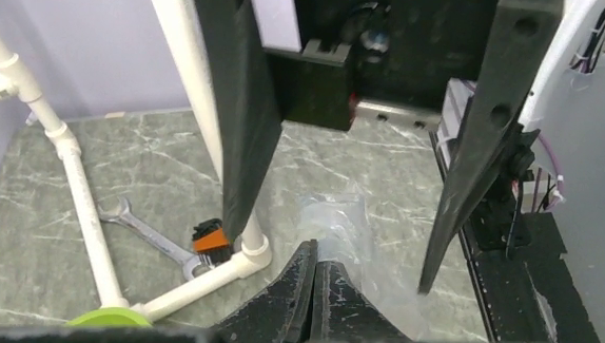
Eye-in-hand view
| 3D dist pixel (581, 120) to pixel (127, 112) | 775 millimeters |
| lens-to-pixel (464, 51) distance | 181 millimeters |
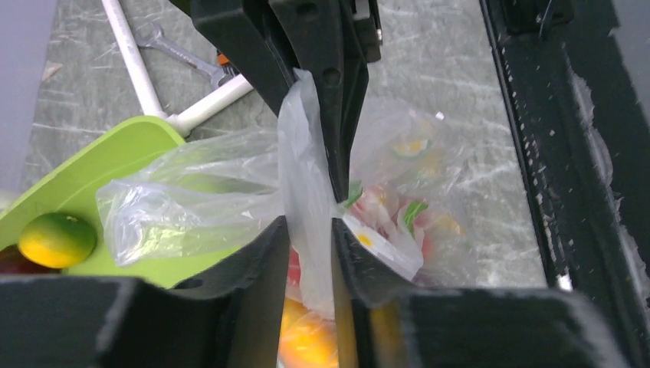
| 3D dist pixel (422, 21) to pixel (297, 44) | 371 millimeters |
| lens-to-pixel (297, 44) distance | 126 millimeters |
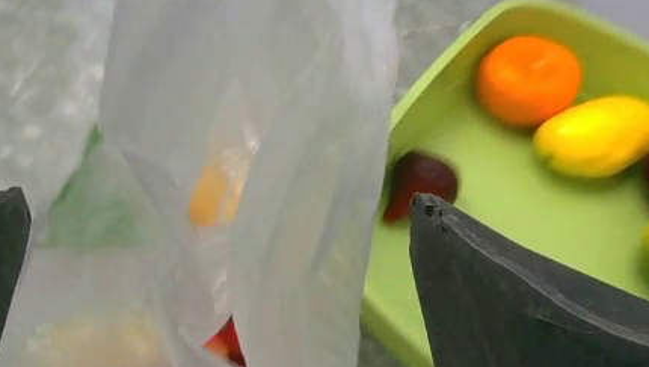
| 3D dist pixel (477, 325) to pixel (15, 178) | 438 millimeters |
| lens-to-pixel (643, 364) distance | 69 millimeters |
